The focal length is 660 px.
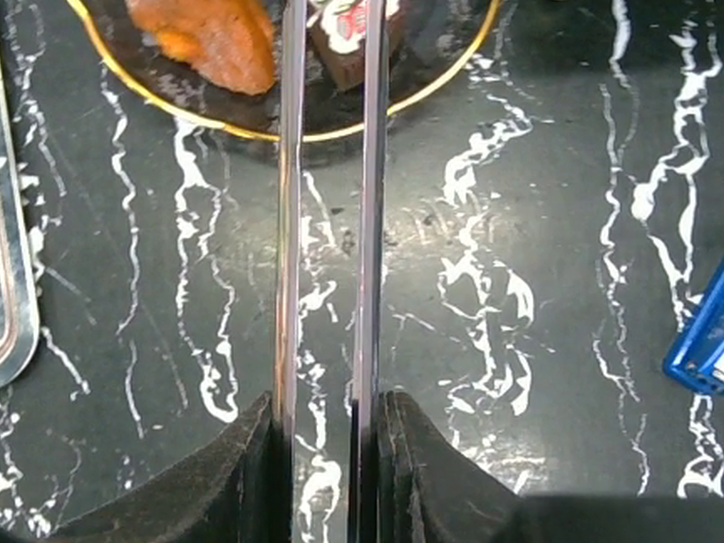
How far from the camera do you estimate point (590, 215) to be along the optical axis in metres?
0.38

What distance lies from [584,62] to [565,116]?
3.3cm

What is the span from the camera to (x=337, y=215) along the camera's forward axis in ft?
1.23

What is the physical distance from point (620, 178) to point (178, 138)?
9.87 inches

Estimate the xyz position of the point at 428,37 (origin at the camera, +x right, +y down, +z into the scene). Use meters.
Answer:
(0.037, -0.131, 0.382)

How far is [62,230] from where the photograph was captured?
0.37 meters

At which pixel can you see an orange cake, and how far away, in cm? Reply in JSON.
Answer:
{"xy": [201, 14], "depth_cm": 35.6}

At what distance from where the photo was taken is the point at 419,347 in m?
0.37

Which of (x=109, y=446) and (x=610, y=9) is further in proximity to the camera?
(x=610, y=9)

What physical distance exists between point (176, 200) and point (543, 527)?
36.2 centimetres

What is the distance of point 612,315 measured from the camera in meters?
0.37

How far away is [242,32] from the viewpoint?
360mm

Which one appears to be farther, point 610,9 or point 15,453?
point 610,9

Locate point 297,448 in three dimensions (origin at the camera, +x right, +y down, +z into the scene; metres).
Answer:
(-0.036, 0.099, 0.364)

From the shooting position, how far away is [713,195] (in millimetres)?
380

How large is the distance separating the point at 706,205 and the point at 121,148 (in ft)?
1.09

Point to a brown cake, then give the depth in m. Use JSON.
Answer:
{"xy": [352, 22], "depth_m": 0.349}

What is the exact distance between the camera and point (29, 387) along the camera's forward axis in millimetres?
363
